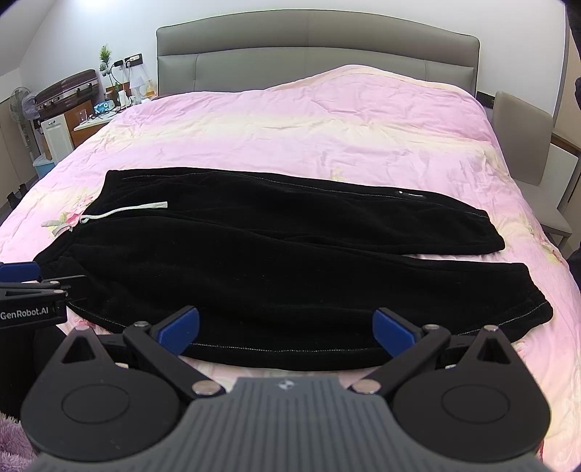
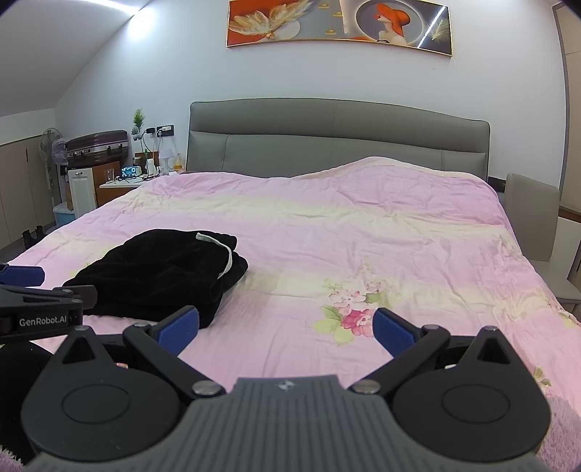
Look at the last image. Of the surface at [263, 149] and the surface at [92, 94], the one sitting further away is the surface at [92, 94].
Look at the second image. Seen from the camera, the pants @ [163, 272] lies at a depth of 43.3cm.
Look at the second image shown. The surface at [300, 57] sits 134.3cm from the camera.
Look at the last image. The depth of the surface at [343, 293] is 50.3cm.
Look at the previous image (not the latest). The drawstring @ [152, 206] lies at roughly 48.0cm from the camera.
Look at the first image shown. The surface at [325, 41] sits 109.7cm from the camera.
